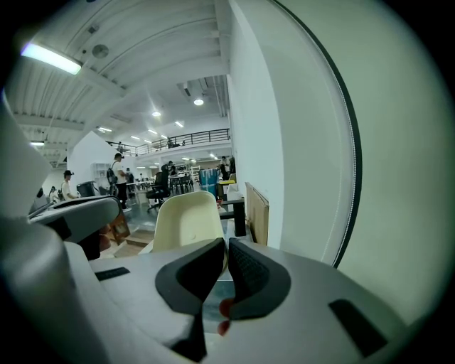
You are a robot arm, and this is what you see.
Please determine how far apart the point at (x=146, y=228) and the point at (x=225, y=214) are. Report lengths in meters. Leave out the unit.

2.148

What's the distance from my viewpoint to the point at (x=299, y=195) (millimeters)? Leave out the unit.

205

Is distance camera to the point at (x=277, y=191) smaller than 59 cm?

Yes.

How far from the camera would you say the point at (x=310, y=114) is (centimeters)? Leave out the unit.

18.1

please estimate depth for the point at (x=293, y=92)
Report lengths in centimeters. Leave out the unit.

17.6

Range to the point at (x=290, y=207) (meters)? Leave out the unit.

0.210

